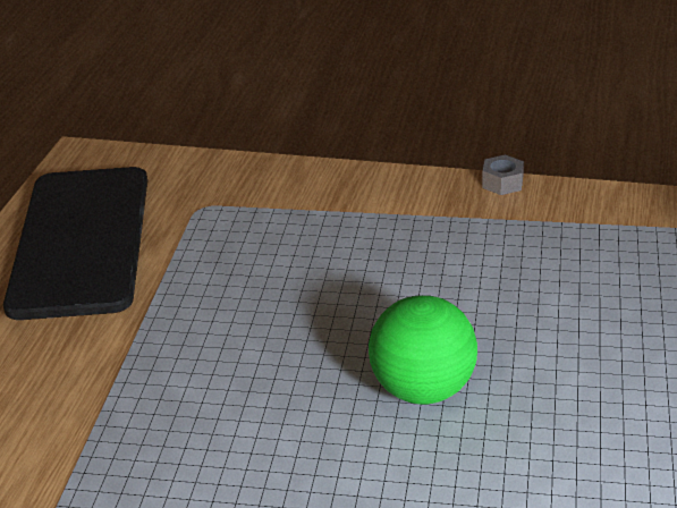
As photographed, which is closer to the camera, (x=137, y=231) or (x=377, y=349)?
(x=377, y=349)

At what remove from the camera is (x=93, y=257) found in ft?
2.572

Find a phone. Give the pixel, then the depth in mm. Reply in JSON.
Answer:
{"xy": [78, 245], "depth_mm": 796}

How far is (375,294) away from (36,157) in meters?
1.593

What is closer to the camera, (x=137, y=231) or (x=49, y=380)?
(x=49, y=380)

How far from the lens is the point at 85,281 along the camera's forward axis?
2.506 feet

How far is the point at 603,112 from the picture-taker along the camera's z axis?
226.2 centimetres

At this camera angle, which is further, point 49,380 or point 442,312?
point 49,380

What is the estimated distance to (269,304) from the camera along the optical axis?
2.455 ft

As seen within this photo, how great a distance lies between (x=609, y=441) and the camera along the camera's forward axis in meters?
0.640

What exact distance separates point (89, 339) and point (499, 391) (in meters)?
0.237

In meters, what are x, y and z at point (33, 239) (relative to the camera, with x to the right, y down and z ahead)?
(-0.193, -0.009, 0.804)

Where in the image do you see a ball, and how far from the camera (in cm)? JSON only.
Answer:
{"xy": [423, 349], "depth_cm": 63.4}

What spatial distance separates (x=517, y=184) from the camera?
83.4cm

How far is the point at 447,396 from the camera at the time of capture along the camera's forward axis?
2.138ft

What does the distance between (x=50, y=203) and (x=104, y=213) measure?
0.041 m

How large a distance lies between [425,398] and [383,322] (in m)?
0.044

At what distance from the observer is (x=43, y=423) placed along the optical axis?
0.674 m

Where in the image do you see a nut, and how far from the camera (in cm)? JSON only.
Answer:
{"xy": [502, 175], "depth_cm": 82.9}

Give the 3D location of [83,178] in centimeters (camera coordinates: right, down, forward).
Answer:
(-17.3, -5.1, 86.3)
